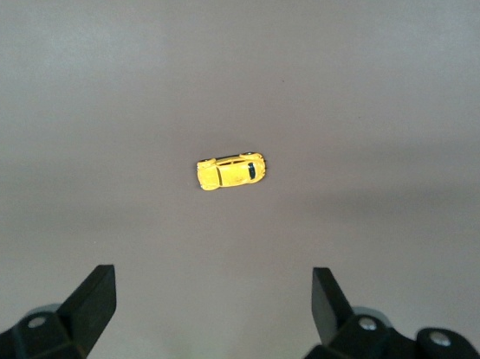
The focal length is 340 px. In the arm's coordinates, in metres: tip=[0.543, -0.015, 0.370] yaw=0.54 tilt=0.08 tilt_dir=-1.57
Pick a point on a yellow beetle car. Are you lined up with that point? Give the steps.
Yellow beetle car: pixel (241, 169)
Going straight down, the gripper lands at: (239, 147)
Error right in the picture ~ 0.004 m
Error up in the picture ~ -0.027 m
Picture right, in the arm's axes = (cos(yaw), sin(yaw)) = (cos(0.54), sin(0.54)) = (0.858, 0.514)
Picture up, in the arm's axes = (-sin(yaw), cos(yaw)) = (-0.514, 0.858)
Move = error right * picture right + error up * picture up = 0.004 * (0.858, 0.514) + (-0.027) * (-0.514, 0.858) = (0.017, -0.021) m
Goal = tip + move = (0.543, -0.015) + (0.017, -0.021) = (0.560, -0.036) m
Distance to move = sqrt(0.017**2 + (-0.021)**2) = 0.027 m
Lined up (within 0.02 m)? 0.027 >= 0.02, so no
